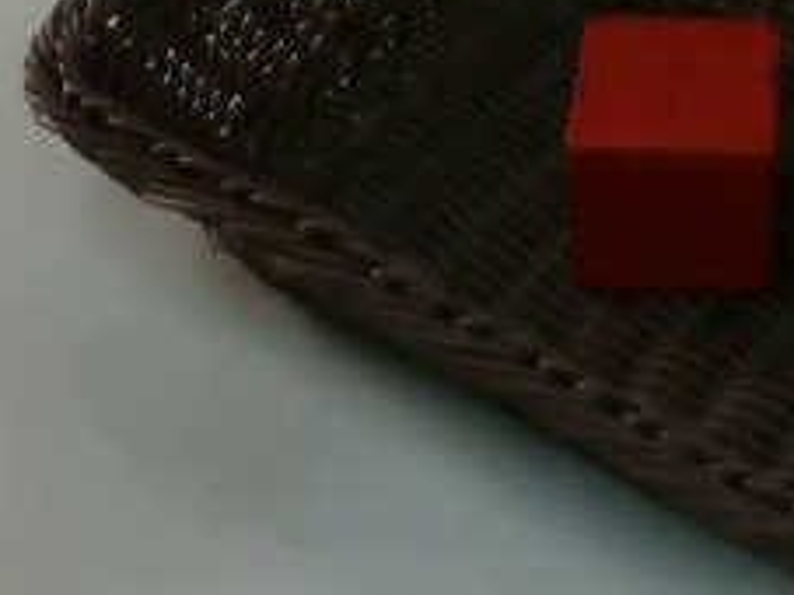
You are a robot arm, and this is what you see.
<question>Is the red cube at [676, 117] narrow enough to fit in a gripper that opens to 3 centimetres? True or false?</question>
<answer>False.</answer>
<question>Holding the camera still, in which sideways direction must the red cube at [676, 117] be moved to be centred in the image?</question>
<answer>left</answer>
